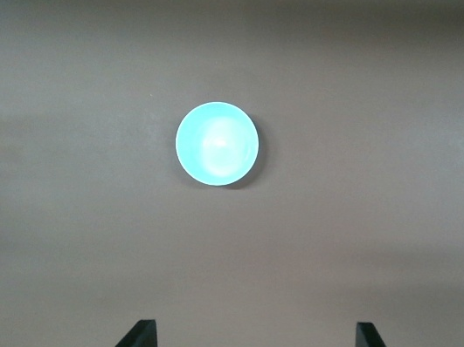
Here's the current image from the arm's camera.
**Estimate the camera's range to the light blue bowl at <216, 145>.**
The camera is 524 mm from the light blue bowl at <216, 145>.

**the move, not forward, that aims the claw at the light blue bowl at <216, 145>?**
About 87 mm left and 113 mm up.

